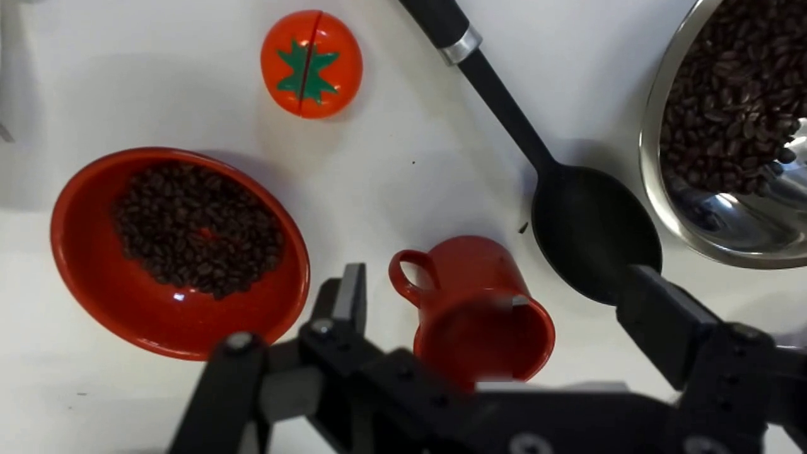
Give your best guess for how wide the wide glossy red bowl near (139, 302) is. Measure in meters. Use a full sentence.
Side to side, the width of the wide glossy red bowl near (139, 302) is about 0.161 m.
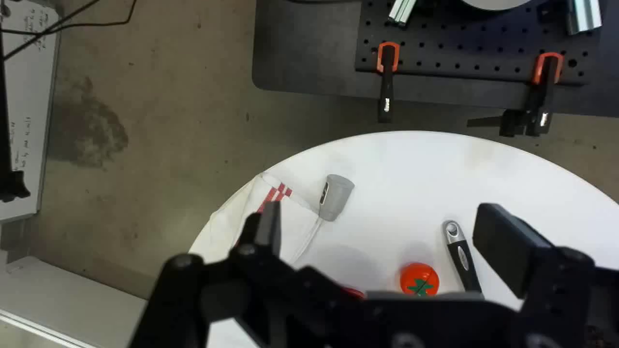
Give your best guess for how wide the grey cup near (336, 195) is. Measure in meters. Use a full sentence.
Side to side, the width of the grey cup near (336, 195) is about 0.043 m.
